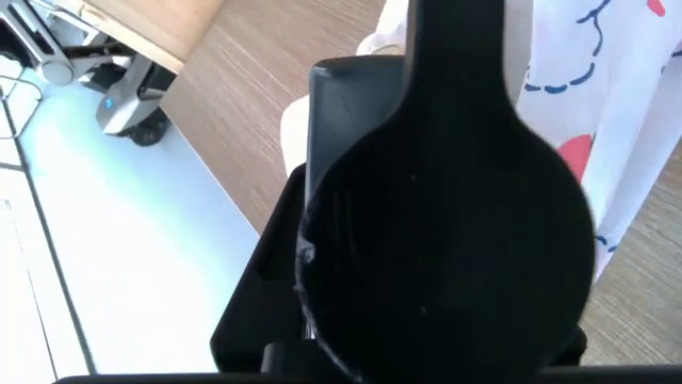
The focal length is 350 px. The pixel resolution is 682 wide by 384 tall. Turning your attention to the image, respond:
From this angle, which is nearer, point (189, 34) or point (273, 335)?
point (273, 335)

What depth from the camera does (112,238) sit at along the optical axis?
158.5cm

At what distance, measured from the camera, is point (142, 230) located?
4.934 ft

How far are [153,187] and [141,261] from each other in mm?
325

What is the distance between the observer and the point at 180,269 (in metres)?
1.347

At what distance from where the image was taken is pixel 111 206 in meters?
1.653

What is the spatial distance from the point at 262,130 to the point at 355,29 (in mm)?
141

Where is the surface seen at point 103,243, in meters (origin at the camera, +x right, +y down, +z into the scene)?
(-1.096, 0.246, 1.605)

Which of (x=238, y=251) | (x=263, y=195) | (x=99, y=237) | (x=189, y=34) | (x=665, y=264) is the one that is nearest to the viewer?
(x=665, y=264)

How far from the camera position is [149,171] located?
62.23 inches

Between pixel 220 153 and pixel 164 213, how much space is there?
48.75 inches

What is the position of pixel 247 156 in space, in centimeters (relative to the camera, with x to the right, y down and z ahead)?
(-10.0, -3.7, 37.4)

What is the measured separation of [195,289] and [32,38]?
1.081 meters

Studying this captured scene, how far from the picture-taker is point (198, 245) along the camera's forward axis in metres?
1.336

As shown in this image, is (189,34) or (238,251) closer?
(189,34)

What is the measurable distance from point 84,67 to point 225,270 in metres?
0.991

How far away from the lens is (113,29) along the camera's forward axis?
1.339 ft

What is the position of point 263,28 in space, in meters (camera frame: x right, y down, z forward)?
(-0.093, -0.195, 0.419)

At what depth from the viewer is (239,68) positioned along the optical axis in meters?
0.419

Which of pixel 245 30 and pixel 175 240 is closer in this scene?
pixel 245 30

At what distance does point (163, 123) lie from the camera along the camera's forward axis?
60.45 inches

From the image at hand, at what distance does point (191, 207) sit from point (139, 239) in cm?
32.0

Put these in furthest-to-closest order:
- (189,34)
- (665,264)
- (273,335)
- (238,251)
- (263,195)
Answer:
(238,251)
(189,34)
(263,195)
(665,264)
(273,335)
